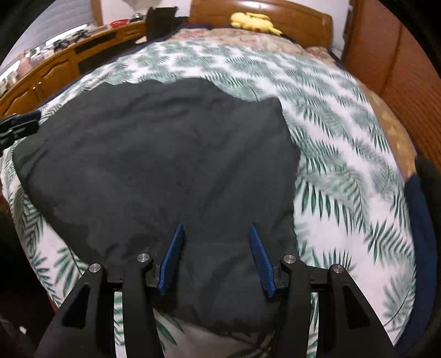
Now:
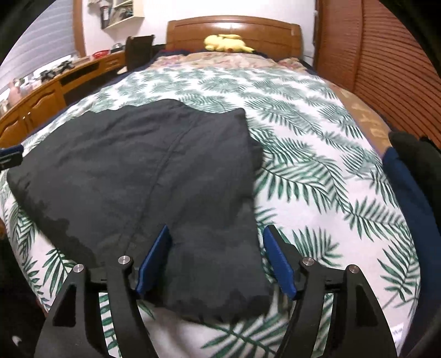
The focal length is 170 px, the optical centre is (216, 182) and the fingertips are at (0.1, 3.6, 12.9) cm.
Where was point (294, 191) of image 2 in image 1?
[326, 206]
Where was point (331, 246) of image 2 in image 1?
[350, 269]
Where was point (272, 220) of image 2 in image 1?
[306, 237]
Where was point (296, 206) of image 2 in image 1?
[327, 224]
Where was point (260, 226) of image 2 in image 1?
[294, 242]
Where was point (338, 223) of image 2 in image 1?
[358, 245]
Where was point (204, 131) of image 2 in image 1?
[240, 122]
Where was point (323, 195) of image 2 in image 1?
[351, 214]
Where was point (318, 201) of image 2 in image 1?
[346, 221]
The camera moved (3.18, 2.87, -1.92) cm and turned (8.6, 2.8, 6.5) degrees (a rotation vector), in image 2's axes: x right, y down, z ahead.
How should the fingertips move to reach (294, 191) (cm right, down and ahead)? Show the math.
Same point in image 1: (326, 206)
Lens distortion: noticeable, but triangulation still works here
Corrected for the turn = (326, 206) rotated by (-8.6, -2.8, -6.5) degrees = (321, 219)
Disparity in y = 219 − 191 = 28 px
Pixels from centre = 219 − 182 = 37 px
Depth = (focal length × move down − pixels from centre × move ahead) / disparity = (170 × 2.87 − 37 × (-1.92)) / 28 = (487.9 − (-71.04)) / 28 = 558.94 / 28 = 20.0 cm
Right of the camera ≈ 10.0 cm
Down from the camera ≈ 1.1 cm
From the fingertips = (right, down, depth) − fingertips = (10.0, 1.1, 20.0) − (0.1, 3.6, 12.9) = (9.9, -2.5, 7.1) cm
Between the fingers? no
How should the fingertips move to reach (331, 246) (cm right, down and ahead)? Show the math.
Same point in image 1: (350, 269)
Lens distortion: too large to triangulate
Depth by eye ≈ 13.4 cm
Right of the camera ≈ 11.8 cm
Down from the camera ≈ 6.5 cm
From the fingertips = (right, down, depth) − fingertips = (11.8, 6.5, 13.4) − (0.1, 3.6, 12.9) = (11.7, 2.9, 0.5) cm
Between the fingers? no
